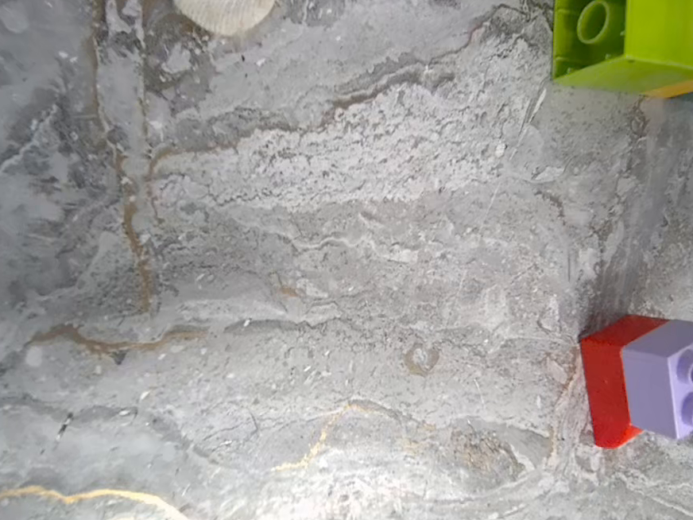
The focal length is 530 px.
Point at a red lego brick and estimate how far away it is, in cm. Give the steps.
Position in the image: (601, 347)
Endpoints: (596, 443), (626, 316)
Size in the image = √((626 - 596)² + (443 - 316)²) = 130 px
Real size ≈ 5.3 cm
Depth = focal length × real size / size in the image = 530 × 5.3 / 130 = 21.6 cm
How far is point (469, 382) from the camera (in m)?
0.203
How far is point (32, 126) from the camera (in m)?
0.137
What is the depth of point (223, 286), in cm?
16.1
